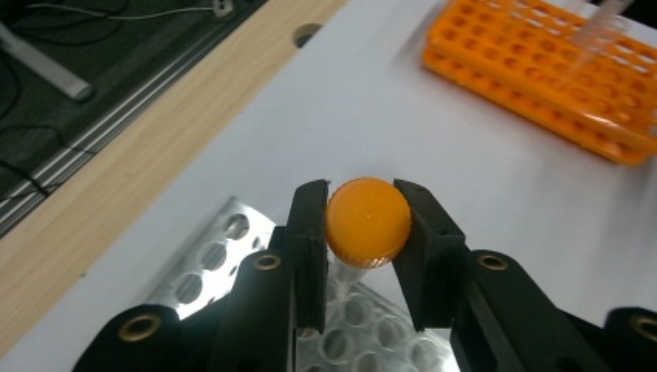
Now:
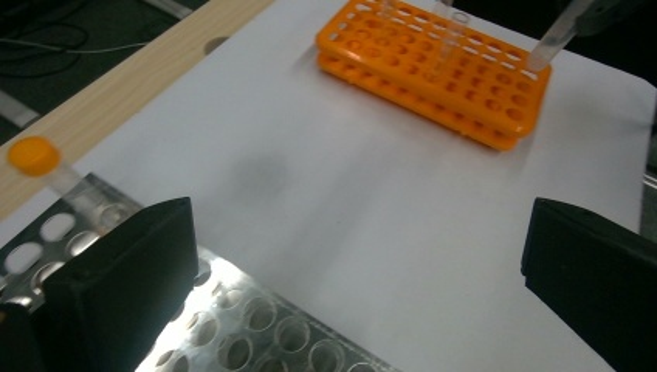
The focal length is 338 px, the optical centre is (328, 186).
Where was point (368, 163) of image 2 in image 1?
[479, 174]
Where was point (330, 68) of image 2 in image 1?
[436, 67]
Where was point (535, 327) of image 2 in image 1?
out of view
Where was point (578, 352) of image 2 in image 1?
out of view
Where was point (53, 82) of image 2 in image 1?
[98, 51]
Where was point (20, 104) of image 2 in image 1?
[70, 74]
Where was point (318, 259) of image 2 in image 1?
hidden
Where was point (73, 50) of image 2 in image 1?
[115, 16]
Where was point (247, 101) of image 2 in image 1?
[349, 101]
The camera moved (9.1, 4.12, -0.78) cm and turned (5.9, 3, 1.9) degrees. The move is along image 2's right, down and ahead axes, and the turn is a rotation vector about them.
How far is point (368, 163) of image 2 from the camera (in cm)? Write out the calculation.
In image 1: (479, 174)
Lens distortion: small
Without the rotation = (479, 174) rotated by (-5.9, -3, -1.9) degrees = (458, 204)
Parallax in x = 458 - 368 = 90 px
Pixels from centre = 458 - 328 = 130 px
Depth = (focal length · move right - pixels from centre · move ahead) / parallax = (338 · 9.1 - 130 · (-0.78)) / 90 = (3075.8 - (-101.4)) / 90 = 3177.2 / 90 = 35.3 cm
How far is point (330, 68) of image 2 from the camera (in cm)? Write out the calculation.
In image 1: (436, 67)
Lens distortion: small
Without the rotation = (436, 67) rotated by (-5.9, -3, -1.9) degrees = (411, 103)
Parallax in x = 411 - 330 = 81 px
Pixels from centre = 411 - 328 = 83 px
Depth = (focal length · move right - pixels from centre · move ahead) / parallax = (338 · 9.1 - 83 · (-0.78)) / 81 = (3075.8 - (-64.74)) / 81 = 3140.54 / 81 = 38.8 cm
